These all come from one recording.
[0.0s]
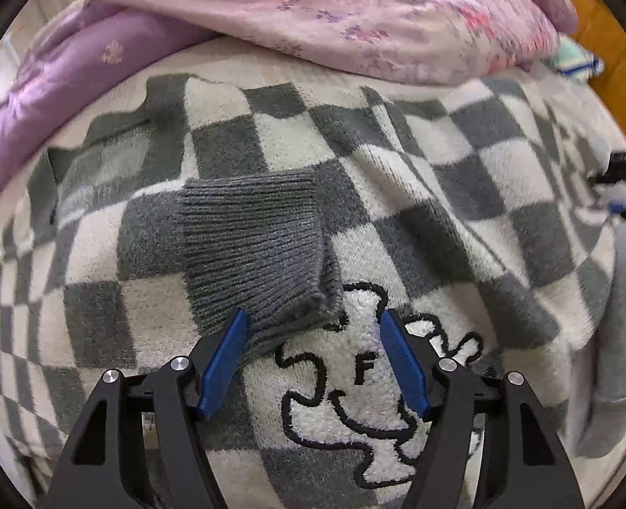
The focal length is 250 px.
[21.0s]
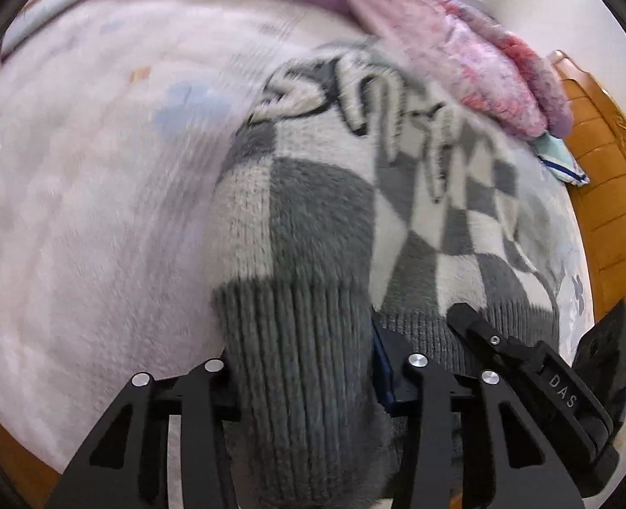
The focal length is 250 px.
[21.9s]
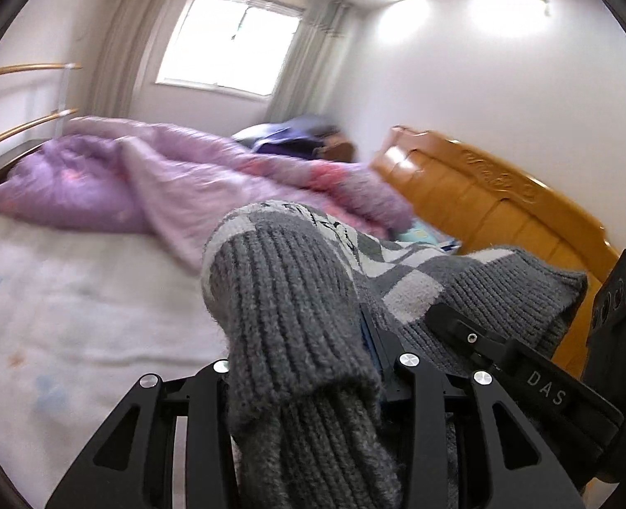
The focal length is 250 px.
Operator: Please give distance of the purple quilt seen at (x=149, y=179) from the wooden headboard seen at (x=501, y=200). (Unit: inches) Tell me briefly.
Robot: Roughly 51.7 inches.
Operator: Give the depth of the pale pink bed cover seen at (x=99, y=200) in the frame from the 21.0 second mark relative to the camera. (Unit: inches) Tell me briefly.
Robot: Approximately 6.3 inches.
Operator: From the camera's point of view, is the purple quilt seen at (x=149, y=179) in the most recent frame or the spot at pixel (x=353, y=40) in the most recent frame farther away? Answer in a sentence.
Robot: The spot at pixel (x=353, y=40) in the most recent frame is further away.
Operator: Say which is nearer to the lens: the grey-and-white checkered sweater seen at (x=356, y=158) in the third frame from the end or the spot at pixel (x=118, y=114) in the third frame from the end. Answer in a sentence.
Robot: That would be the grey-and-white checkered sweater seen at (x=356, y=158) in the third frame from the end.
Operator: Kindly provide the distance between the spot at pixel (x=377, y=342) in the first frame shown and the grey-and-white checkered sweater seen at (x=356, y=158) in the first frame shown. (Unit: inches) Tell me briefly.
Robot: I'd say 4.4 inches.
